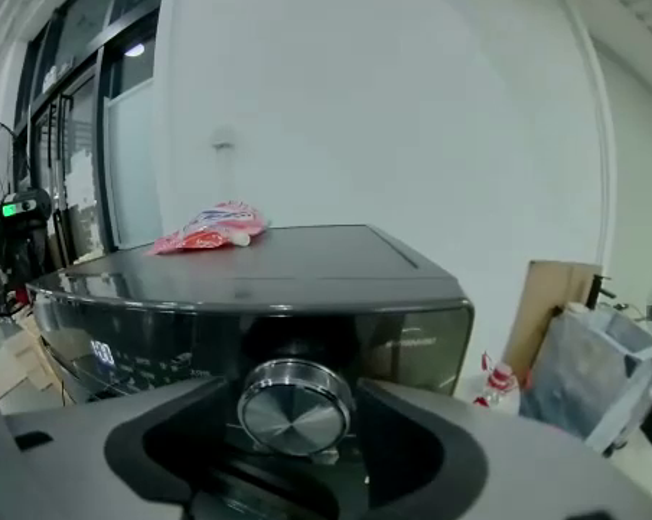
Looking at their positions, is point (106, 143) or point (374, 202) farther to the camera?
point (106, 143)

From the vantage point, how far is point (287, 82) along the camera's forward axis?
71.9cm

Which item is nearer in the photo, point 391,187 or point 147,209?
point 391,187

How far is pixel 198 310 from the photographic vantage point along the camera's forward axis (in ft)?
0.321

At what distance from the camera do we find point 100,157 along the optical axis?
3.437ft

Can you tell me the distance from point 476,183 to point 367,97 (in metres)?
0.523

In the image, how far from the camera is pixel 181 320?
97 millimetres

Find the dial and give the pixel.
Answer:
[294, 411]

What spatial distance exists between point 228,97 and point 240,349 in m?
1.027

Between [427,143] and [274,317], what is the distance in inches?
35.41

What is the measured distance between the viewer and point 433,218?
81.9cm

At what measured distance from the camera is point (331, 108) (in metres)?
0.740

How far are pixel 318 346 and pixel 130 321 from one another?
0.115m

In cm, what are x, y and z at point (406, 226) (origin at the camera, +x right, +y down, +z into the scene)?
(30.8, -12.7, 83.3)

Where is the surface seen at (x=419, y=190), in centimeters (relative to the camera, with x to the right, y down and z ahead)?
(35.2, -25.9, 79.8)

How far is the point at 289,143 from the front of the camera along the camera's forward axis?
0.780 meters

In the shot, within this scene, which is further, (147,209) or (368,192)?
(147,209)

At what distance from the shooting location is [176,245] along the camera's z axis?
0.312 m
